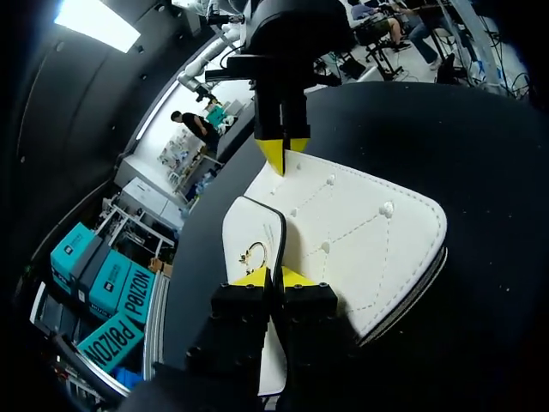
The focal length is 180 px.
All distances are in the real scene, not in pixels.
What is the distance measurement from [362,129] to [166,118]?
5.984 m

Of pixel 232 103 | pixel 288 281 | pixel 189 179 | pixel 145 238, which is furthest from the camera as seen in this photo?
pixel 189 179

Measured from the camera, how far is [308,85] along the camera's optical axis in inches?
6.03

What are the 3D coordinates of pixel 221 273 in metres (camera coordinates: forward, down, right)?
(0.267, 0.109, -0.083)

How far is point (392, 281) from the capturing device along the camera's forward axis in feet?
0.199

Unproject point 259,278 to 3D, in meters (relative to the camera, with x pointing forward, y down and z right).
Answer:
(0.102, 0.044, -0.009)

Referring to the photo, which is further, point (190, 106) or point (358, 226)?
point (190, 106)

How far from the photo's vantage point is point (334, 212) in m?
0.109

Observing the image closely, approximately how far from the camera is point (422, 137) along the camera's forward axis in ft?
0.412

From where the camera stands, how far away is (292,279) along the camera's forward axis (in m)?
0.099

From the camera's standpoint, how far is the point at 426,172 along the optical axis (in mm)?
111

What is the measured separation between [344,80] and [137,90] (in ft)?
17.930

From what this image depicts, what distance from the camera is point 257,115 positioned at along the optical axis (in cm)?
16.0

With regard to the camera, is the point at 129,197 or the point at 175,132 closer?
the point at 129,197

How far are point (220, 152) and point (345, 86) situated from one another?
95.2 cm

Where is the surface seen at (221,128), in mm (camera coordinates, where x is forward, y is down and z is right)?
(2037, -940, -644)

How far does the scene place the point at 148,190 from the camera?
13.830 feet

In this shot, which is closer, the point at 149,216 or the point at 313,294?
the point at 313,294

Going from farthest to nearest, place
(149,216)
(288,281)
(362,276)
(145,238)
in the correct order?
(149,216), (145,238), (288,281), (362,276)

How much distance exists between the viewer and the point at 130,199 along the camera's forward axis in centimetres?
351.1

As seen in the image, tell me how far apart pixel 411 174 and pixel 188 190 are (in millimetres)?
5558

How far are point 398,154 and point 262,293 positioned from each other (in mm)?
170

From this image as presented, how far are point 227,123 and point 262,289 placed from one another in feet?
7.346
